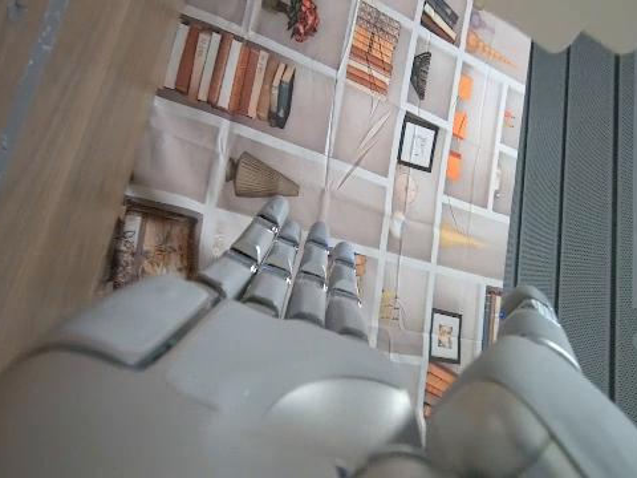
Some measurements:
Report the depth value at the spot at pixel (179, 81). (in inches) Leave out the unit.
20.7

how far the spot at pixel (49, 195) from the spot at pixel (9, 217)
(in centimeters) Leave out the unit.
4.9

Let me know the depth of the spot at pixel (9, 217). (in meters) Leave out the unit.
0.250

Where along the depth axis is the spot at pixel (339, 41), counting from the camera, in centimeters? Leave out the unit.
63.1

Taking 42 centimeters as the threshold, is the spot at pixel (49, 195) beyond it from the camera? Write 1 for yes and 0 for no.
0

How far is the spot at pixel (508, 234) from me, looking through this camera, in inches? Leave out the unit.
30.1

